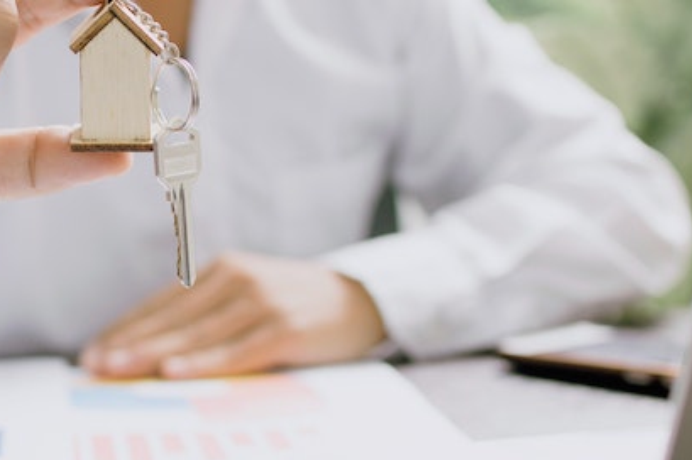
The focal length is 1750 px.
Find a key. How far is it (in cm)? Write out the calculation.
Position in the image: (180, 188)
Edge pixels: (173, 129), (186, 286)
Size in the image = sqrt((186 - 173)**2 + (286 - 129)**2) = 158 px
Actual size ~ 6.1 cm
Depth = focal length * actual size / size in the image = 1750 * 6.1 / 158 = 67.6 cm
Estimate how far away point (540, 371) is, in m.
0.94
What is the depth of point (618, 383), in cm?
90.2
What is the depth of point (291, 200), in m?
1.15
